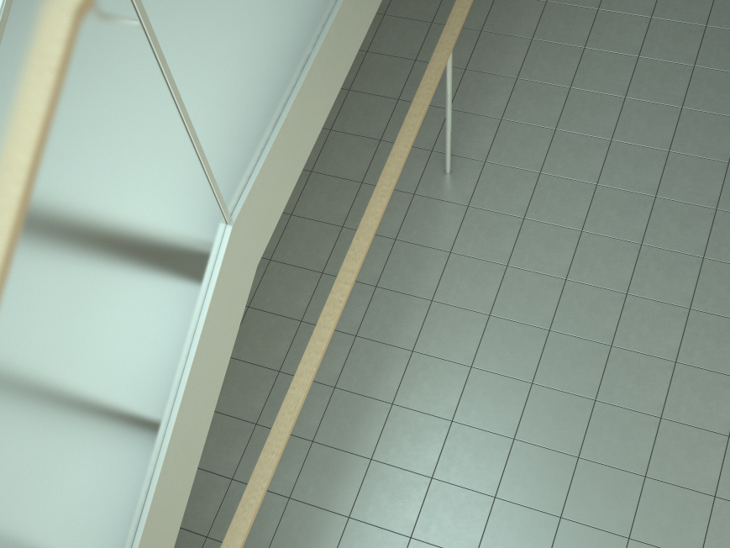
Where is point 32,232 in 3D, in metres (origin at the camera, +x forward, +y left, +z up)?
(1.50, 0.66, 0.08)

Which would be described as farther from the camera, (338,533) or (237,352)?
(237,352)

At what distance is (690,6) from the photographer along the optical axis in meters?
5.01

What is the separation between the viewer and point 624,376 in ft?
11.9

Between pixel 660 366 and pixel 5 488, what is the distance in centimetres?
313

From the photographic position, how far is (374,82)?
495cm

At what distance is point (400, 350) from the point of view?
385 centimetres

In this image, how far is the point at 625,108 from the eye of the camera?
461 centimetres

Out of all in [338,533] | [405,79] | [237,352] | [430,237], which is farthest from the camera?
[405,79]

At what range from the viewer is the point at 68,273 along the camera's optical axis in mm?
1613

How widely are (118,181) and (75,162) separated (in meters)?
0.15

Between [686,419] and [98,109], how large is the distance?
2.97m

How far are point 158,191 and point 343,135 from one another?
292cm

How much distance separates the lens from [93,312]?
171cm

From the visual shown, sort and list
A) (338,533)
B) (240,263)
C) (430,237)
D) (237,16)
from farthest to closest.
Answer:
(430,237)
(338,533)
(240,263)
(237,16)

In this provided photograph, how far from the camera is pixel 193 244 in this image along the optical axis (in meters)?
2.10

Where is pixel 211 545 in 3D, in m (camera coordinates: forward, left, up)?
(3.32, 0.77, -1.30)

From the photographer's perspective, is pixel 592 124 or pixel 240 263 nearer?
pixel 240 263

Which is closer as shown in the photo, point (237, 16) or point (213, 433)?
point (237, 16)

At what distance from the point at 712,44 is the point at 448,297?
7.53 feet

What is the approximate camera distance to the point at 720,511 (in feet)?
10.4

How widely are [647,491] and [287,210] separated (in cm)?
255

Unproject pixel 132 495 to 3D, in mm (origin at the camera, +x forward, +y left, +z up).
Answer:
(1986, 679, -623)
